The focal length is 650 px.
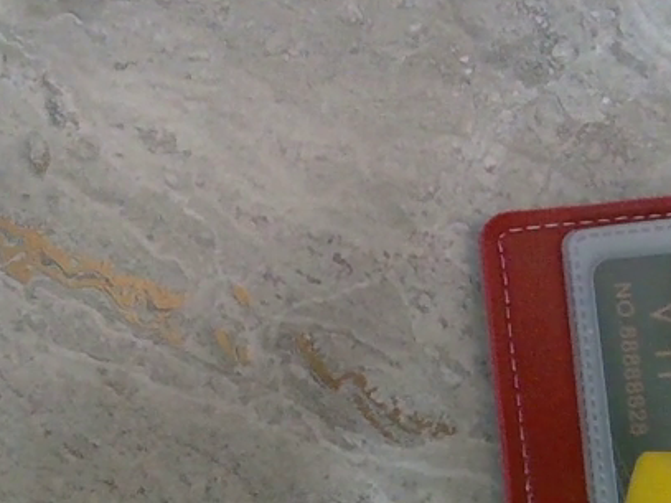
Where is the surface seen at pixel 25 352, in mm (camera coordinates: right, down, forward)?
(-59, 19, 119)

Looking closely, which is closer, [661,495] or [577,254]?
[661,495]

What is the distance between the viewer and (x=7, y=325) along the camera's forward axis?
0.390 feet

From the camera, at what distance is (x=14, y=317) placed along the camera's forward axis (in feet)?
0.39

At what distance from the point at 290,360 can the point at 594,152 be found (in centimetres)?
6.7

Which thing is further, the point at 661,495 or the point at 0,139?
the point at 0,139

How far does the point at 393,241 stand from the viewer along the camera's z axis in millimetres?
119

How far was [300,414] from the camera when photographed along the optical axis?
119mm

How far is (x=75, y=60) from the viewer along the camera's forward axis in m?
0.12

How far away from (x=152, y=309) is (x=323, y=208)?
37 mm

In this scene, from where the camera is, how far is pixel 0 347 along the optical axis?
11.9cm

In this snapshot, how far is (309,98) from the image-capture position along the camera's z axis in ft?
0.39

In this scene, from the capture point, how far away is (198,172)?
0.12 metres

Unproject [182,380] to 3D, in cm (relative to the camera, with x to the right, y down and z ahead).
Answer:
(-2.9, 2.4, 11.9)

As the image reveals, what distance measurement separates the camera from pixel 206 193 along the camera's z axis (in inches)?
4.71

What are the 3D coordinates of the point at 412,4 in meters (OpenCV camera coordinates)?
(0.014, -0.046, 0.121)

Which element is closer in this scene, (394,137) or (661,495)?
(661,495)

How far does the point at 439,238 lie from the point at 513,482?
1.75 inches

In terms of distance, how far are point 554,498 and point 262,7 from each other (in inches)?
4.03

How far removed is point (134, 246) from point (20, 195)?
24mm
